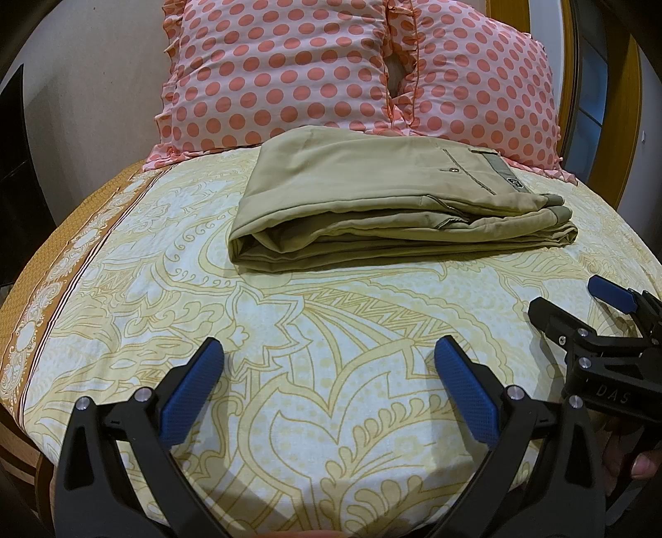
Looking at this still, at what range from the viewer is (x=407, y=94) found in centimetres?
40.4

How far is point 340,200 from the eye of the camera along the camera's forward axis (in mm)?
142

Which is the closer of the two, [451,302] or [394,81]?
[451,302]

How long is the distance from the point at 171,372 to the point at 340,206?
4.67 inches

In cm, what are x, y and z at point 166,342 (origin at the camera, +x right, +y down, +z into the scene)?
(-8.9, 3.9, 11.3)

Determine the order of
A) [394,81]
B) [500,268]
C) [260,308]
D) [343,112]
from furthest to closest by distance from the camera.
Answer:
[394,81], [343,112], [500,268], [260,308]

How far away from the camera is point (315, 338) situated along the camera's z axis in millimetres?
120

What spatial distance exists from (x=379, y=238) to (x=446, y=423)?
114 mm

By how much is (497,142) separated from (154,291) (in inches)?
22.27

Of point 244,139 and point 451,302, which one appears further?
point 244,139

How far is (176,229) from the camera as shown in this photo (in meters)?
0.20

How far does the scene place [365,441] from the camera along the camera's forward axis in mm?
84

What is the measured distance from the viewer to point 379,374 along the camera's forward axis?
10.6 cm

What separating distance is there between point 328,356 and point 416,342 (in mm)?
44

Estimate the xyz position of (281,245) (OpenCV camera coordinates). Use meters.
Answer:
(-0.029, -0.016, 0.150)

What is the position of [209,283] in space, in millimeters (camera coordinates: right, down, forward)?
(-75, 7, 146)

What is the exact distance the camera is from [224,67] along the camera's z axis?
12.05 inches

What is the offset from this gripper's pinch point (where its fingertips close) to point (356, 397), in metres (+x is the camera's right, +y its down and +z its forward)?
(0.012, 0.019, -0.032)

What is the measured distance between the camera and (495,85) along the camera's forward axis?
0.998 feet

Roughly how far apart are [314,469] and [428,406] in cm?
5.5

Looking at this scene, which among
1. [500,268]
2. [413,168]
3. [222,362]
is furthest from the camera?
[413,168]

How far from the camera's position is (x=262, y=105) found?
34.6 cm

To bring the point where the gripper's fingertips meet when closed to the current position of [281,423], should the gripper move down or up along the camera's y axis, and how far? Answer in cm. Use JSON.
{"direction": "down", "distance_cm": 2.8}

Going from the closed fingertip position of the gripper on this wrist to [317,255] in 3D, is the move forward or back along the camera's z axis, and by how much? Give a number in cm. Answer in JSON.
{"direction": "forward", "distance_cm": 3.0}

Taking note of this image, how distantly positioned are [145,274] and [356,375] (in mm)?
162

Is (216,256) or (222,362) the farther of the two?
(216,256)

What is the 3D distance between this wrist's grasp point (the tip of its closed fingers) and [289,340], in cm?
2.2
